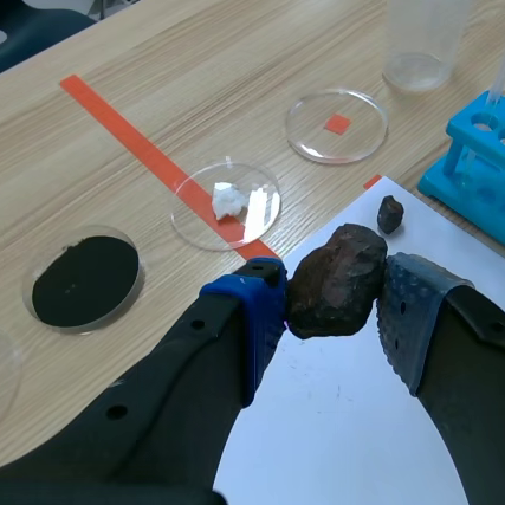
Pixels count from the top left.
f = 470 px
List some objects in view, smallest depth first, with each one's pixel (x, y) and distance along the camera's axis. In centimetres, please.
- small dark stone: [390, 213]; 34.7 cm
- clear petri dish: [90, 277]; 35.0 cm
- white cotton piece: [226, 199]; 36.7 cm
- clear petri dish: [193, 219]; 37.6 cm
- clear petri dish: [332, 125]; 42.2 cm

